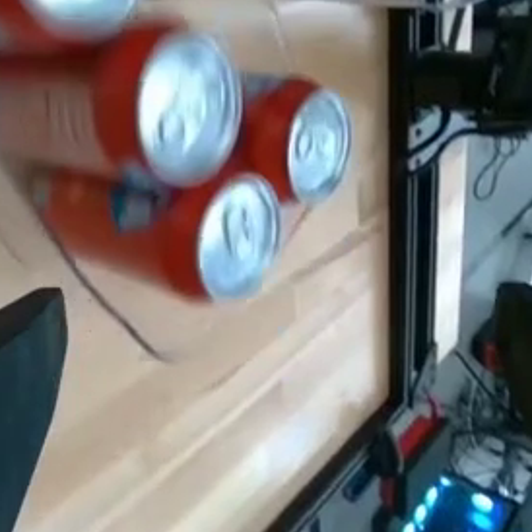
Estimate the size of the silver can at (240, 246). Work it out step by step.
True size ≈ 5.4 cm
Opposite edges: (240, 175), (240, 298)
Apparent size = 298 - 175 = 123 px
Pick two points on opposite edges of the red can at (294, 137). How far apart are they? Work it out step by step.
True size ≈ 6.1 cm
Opposite edges: (289, 201), (300, 76)
Apparent size = √((300 - 289)² + (201 - 76)²) = 125 px
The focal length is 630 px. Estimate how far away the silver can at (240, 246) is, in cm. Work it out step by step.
Depth = focal length · true size / apparent size = 630 · 5.4 / 123 = 27.7 cm
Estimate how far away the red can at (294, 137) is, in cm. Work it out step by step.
Depth = focal length · true size / apparent size = 630 · 6.1 / 125 = 30.7 cm
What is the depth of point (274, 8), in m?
0.484
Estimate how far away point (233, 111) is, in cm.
26.2
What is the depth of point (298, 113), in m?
0.289
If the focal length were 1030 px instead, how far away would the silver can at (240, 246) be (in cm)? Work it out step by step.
Depth = focal length · true size / apparent size = 1030 · 5.4 / 123 = 45.2 cm
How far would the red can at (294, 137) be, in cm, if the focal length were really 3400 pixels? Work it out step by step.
Depth = focal length · true size / apparent size = 3400 · 6.1 / 125 = 165.9 cm
